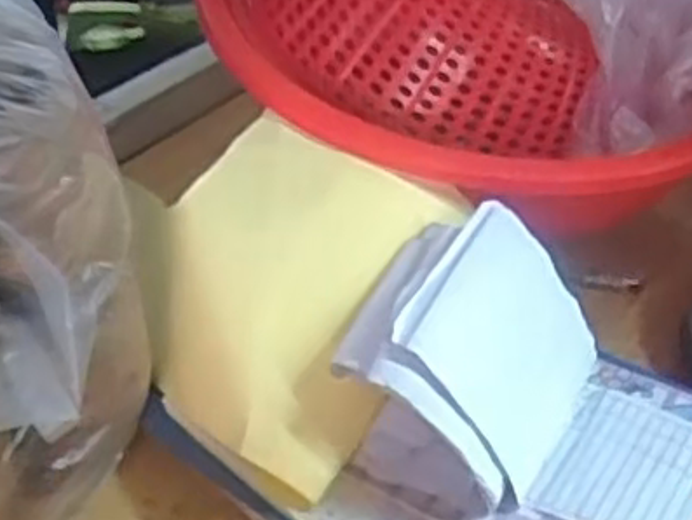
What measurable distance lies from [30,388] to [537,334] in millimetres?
284

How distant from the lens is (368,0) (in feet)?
2.180

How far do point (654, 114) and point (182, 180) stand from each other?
361 mm

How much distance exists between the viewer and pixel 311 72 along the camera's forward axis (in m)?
0.678

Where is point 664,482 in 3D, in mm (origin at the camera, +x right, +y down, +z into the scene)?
(165, 114, 568)

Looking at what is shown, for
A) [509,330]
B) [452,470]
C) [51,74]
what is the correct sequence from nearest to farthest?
1. [51,74]
2. [452,470]
3. [509,330]

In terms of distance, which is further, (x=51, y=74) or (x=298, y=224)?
(x=298, y=224)

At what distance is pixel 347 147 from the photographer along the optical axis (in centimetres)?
63.0

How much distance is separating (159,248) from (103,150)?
111 mm

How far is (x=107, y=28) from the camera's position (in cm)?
183.7

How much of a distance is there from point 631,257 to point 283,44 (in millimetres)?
290

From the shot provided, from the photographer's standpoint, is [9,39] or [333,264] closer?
[9,39]

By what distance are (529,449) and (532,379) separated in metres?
0.040

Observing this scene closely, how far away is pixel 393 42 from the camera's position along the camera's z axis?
2.163 ft

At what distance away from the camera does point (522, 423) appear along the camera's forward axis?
0.635 meters

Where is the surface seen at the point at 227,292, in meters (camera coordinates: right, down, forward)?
(-0.067, 0.018, 0.618)

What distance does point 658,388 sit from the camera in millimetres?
615

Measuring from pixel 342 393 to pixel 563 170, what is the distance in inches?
7.30

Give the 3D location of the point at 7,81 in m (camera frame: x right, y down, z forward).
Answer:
(-0.148, -0.078, 0.475)

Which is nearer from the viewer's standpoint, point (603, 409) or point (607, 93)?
point (603, 409)

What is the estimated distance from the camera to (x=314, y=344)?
628 mm

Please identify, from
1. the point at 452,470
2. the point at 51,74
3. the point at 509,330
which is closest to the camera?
the point at 51,74

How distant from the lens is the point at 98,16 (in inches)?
70.99
